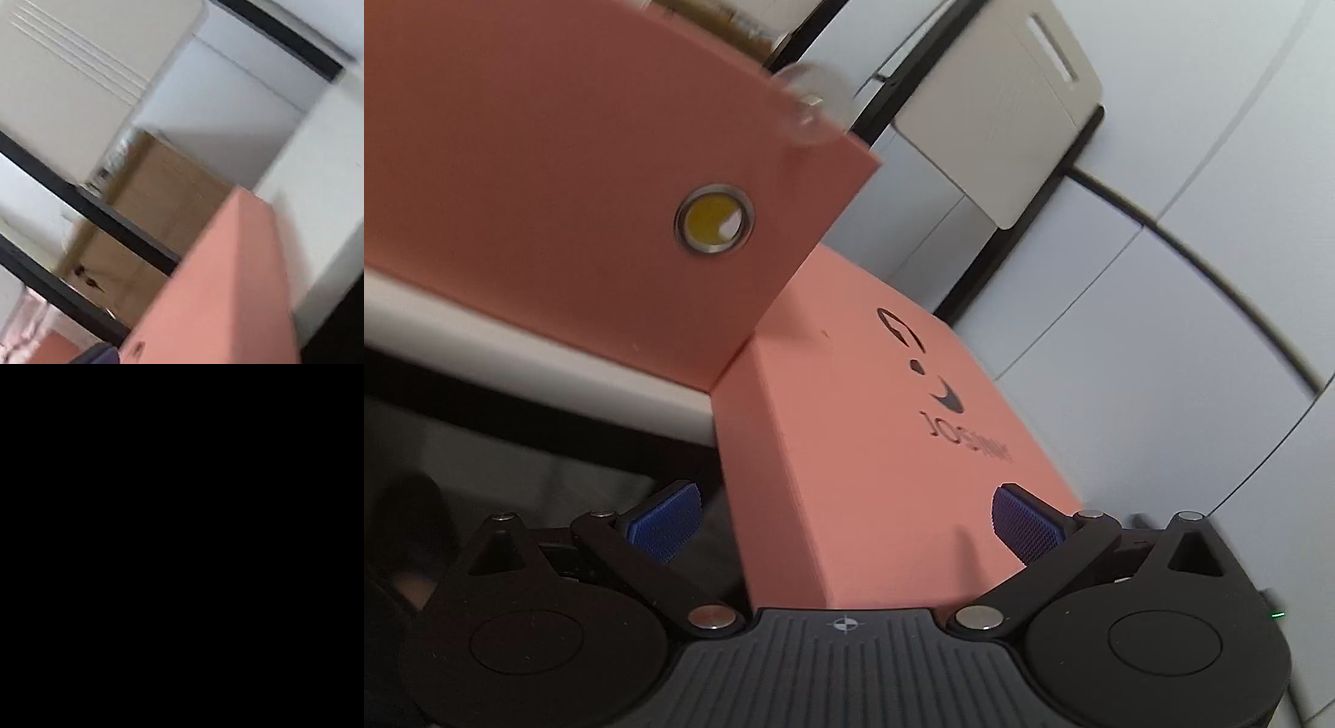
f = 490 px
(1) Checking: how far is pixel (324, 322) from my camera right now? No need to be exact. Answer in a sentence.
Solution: From the lens, pixel (324, 322) is about 247 millimetres away.
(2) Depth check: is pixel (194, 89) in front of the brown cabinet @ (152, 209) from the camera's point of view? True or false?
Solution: false
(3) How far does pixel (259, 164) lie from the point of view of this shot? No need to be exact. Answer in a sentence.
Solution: The estimated depth of pixel (259, 164) from the camera is 1553 millimetres.
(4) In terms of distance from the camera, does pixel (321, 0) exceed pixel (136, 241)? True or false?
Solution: false
